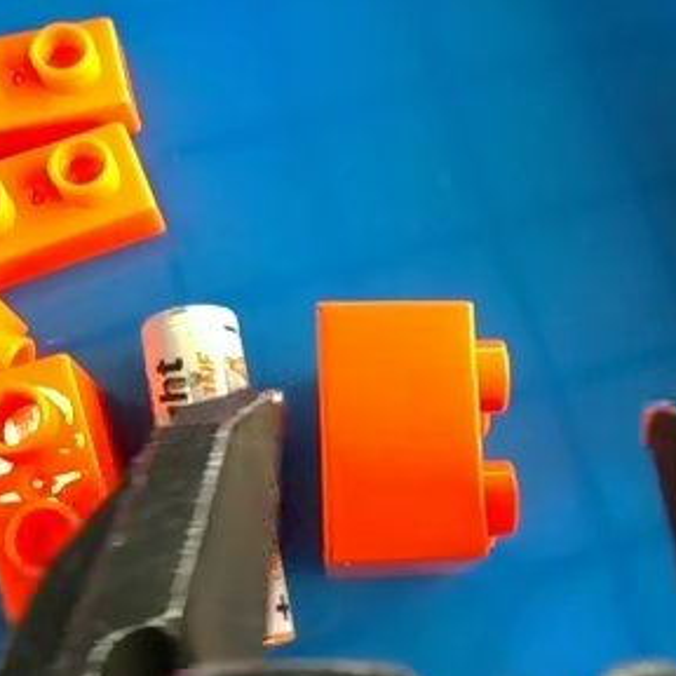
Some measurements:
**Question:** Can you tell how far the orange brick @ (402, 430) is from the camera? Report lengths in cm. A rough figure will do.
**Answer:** 10 centimeters

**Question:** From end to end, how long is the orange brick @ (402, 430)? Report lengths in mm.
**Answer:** 31 millimeters

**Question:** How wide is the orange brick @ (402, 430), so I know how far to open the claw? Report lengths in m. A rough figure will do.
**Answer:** 0.02 meters

